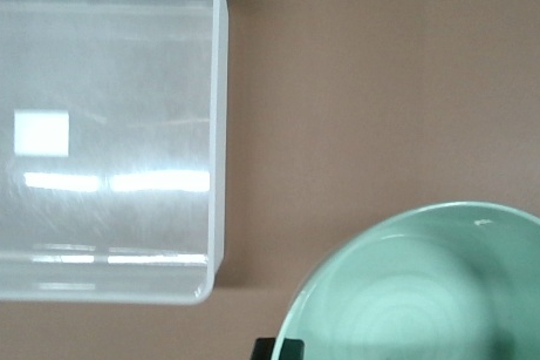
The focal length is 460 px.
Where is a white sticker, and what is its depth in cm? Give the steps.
Pixel: (40, 130)
Endpoints: (14, 133), (68, 133)
Size in the image = 68 - 14 = 54 px
Real size: about 4.6 cm
Depth = focal length * real size / size in the image = 460 * 4.6 / 54 = 39.2 cm
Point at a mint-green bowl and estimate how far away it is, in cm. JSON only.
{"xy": [459, 312], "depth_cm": 19.6}
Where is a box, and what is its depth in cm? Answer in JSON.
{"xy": [76, 36], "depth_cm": 38.0}
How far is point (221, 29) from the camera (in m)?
0.32
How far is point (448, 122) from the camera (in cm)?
38.7
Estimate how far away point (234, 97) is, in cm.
38.3
